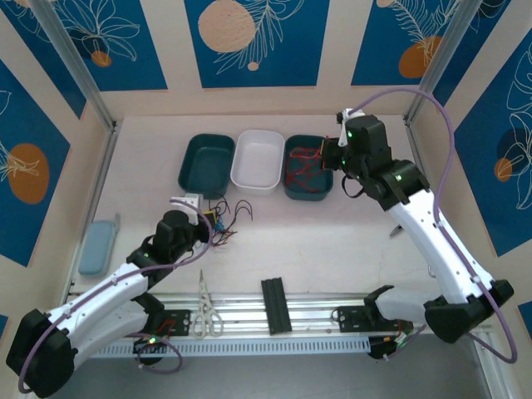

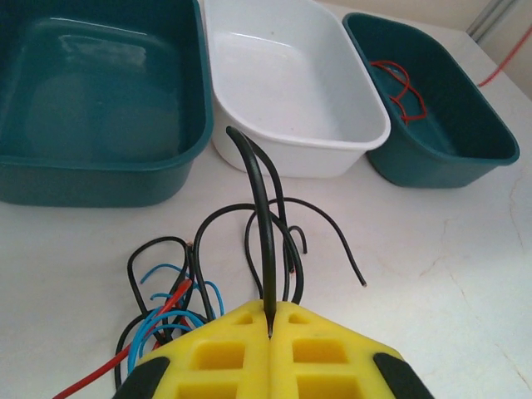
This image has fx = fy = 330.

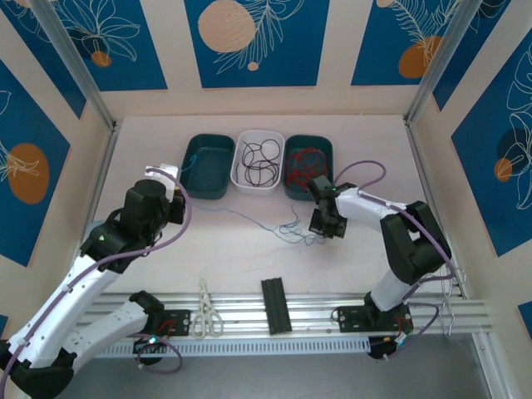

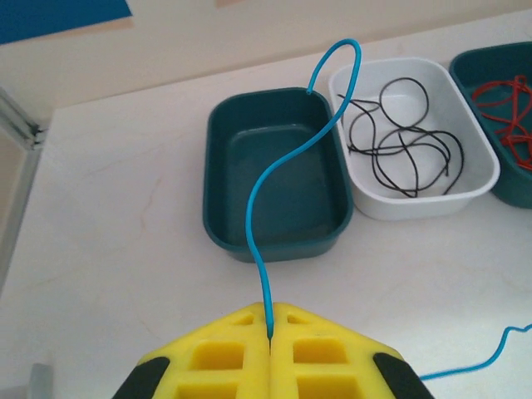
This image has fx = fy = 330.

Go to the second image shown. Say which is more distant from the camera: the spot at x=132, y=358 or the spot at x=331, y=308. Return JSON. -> {"answer": "spot at x=331, y=308"}
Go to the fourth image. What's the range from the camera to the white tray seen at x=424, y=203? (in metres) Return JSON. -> {"answer_m": 0.346}
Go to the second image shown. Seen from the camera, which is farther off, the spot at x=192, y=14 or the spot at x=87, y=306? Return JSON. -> {"answer": "spot at x=192, y=14"}
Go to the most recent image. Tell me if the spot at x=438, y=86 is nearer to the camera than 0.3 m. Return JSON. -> {"answer": false}
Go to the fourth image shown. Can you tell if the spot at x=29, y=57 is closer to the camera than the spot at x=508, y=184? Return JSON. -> {"answer": false}
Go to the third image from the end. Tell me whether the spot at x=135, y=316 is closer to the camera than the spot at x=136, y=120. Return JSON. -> {"answer": true}
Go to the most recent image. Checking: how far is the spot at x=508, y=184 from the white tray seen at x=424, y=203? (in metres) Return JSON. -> {"answer_m": 0.113}
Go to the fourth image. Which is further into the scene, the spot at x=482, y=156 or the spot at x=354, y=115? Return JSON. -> {"answer": "spot at x=354, y=115"}
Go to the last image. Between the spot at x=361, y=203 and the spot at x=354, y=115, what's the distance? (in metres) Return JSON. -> {"answer_m": 0.176}
